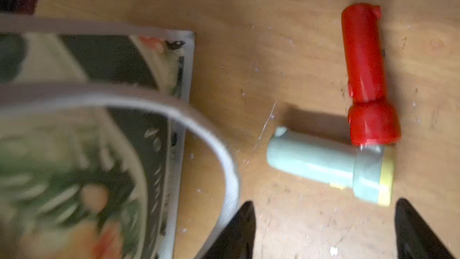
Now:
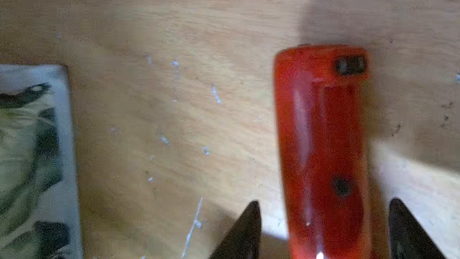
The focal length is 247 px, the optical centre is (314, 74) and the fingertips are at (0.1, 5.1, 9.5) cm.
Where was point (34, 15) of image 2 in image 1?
[178, 5]
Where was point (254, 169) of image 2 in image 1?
[310, 80]
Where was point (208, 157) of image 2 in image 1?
[283, 76]
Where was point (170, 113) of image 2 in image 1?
[262, 54]
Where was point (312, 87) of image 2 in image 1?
[360, 15]
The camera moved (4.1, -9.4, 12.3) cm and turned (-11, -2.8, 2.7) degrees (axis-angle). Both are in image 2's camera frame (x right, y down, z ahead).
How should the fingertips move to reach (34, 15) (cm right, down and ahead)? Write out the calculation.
In image 1: (178, 5)
Lens distortion: small
With the camera's turn undone = (178, 5) rotated by (11, 2.8, -2.7) degrees = (180, -40)
Shift in x = 180 - 34 = 146 px
Pixels from centre = 180 - 314 = -134 px
Depth = (focal length × move right - pixels from centre × move ahead) / shift = (247 × 4.1 - (-134) × 12.3) / 146 = (1012.7 - (-1648.2)) / 146 = 2660.9 / 146 = 18.2 cm
Right of the camera ≈ -20.7 cm
Down from the camera ≈ -4.0 cm
From the fingertips = (right, down, depth) - fingertips = (-20.7, -4.0, 18.2) - (0.1, 5.1, 9.5) = (-20.8, -9.1, 8.7) cm
Between the fingers? no
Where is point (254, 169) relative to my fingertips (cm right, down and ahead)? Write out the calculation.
In image 1: (310, 80)
Lens distortion: small
With the camera's turn undone = (310, 80) rotated by (11, 2.8, -2.7) degrees = (321, 32)
Shift in y = 32 - 169 = -137 px
Pixels from centre = 32 - 74 = -42 px
Depth = (focal length × move down - pixels from centre × move ahead) / shift = (247 × (-9.4) - (-42) × 12.3) / (-137) = (-2321.8 - (-516.6)) / (-137) = -1805.2 / (-137) = 13.2 cm
Right of the camera ≈ -3.2 cm
Down from the camera ≈ 4.7 cm
From the fingertips = (right, down, depth) - fingertips = (-3.2, 4.7, 13.2) - (0.1, 5.1, 9.5) = (-3.3, -0.4, 3.7) cm
Between the fingers? no
